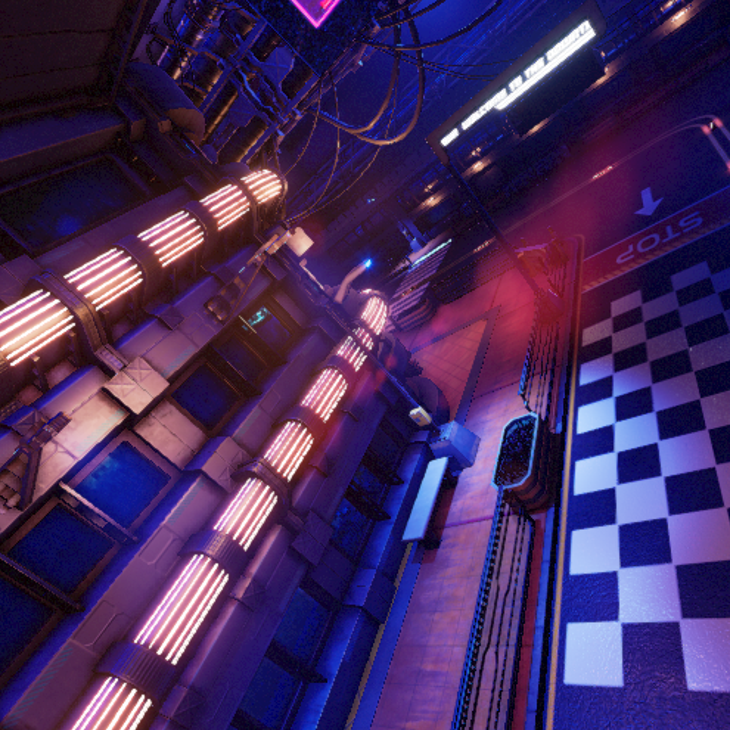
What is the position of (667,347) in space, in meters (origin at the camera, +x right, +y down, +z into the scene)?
(7.53, -0.45, 11.10)

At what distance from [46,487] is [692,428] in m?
11.5

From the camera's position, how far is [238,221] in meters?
11.8

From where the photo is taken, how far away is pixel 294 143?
45577 mm

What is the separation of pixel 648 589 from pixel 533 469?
9.91 ft

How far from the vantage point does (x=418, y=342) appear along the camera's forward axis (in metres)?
23.5

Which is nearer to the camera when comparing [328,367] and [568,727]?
[568,727]

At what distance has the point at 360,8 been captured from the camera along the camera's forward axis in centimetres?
1334

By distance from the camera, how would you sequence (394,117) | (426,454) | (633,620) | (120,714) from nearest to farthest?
(120,714) → (633,620) → (426,454) → (394,117)

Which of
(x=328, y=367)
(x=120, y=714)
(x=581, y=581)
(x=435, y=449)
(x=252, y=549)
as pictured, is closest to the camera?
(x=120, y=714)

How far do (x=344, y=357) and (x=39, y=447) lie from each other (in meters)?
7.24

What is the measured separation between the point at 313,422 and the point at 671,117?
26.0 metres

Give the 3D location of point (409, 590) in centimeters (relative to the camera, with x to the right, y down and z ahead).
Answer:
(107, 519, 1097)

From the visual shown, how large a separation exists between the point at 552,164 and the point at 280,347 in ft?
90.5

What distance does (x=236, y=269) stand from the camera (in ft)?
38.5

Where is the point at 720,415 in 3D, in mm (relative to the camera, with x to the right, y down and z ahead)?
(6982, 979, 8694)

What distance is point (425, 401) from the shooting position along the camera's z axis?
15957 millimetres

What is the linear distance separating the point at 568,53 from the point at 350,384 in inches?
395

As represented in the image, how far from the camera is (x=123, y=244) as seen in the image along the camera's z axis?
9.02 m

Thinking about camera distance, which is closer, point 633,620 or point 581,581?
point 633,620

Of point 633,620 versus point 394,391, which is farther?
point 394,391

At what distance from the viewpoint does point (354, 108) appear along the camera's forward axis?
4249 centimetres

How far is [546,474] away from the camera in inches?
403
